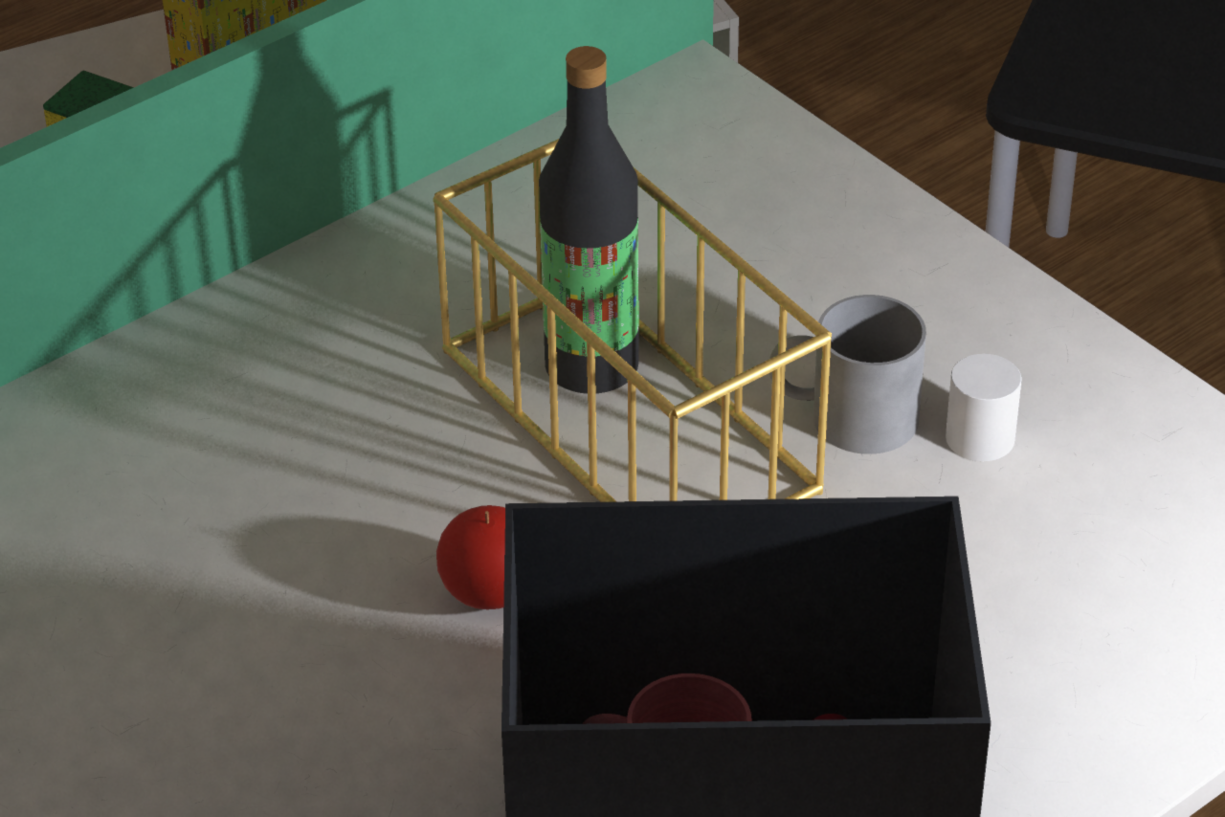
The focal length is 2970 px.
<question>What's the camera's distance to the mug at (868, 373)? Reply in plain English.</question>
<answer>Roughly 2.26 m.</answer>
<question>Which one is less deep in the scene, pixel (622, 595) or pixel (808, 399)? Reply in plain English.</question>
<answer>Looks like pixel (622, 595).</answer>
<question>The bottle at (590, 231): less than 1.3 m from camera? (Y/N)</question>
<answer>N</answer>
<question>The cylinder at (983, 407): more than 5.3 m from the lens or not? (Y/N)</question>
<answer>N</answer>
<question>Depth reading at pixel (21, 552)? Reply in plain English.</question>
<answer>Depth: 2.25 m.</answer>
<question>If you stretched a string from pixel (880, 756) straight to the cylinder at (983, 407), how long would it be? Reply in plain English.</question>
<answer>approx 0.50 m</answer>
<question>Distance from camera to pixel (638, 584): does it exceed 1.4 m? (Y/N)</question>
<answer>Y</answer>
